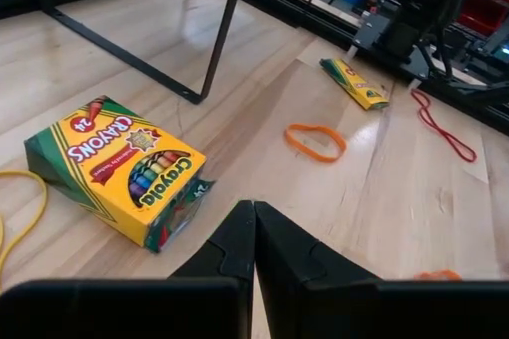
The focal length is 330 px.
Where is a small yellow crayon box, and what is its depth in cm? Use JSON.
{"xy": [103, 155], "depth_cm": 21.0}
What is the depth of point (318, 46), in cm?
50.3
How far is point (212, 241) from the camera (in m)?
0.075
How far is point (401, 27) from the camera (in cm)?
47.5
